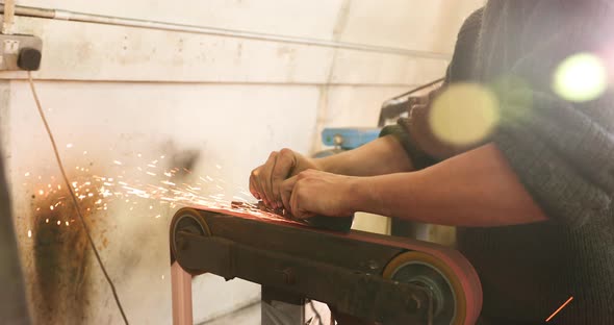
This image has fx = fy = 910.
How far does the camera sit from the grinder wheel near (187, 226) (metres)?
It's roughly 1.163 metres from the lens.
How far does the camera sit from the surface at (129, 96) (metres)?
It's roughly 1.536 metres from the lens.
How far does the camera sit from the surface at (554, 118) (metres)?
It's roughly 0.930 metres from the lens.
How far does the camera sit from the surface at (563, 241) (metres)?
It's roughly 1.035 metres from the lens.
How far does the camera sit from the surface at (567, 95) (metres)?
It's roughly 0.937 metres from the lens.
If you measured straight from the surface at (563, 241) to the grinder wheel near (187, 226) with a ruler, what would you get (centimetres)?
Somewhere around 46.0 centimetres.
